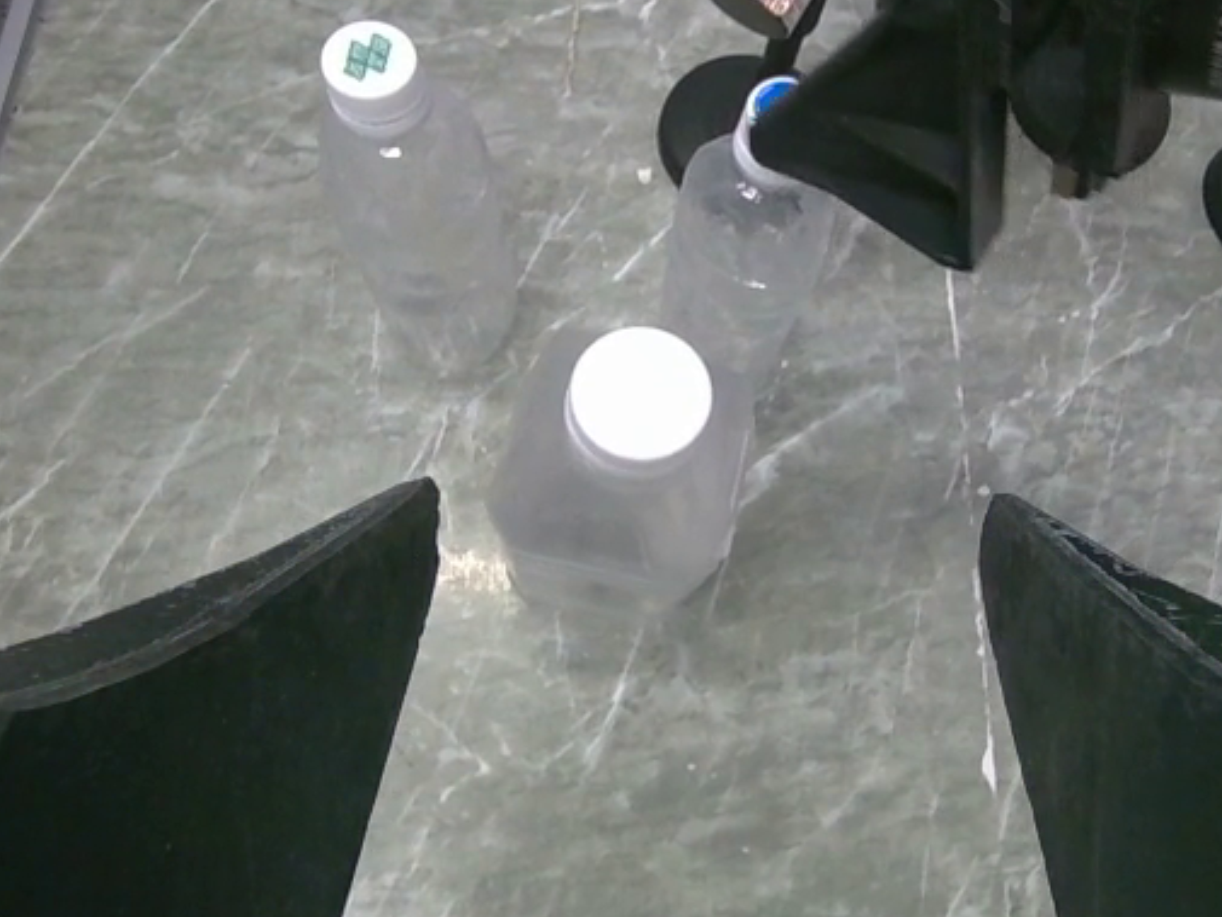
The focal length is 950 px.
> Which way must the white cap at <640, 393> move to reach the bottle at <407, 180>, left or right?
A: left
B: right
A
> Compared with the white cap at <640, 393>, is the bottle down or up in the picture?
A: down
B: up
B
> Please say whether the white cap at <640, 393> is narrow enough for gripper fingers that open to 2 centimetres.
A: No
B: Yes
A
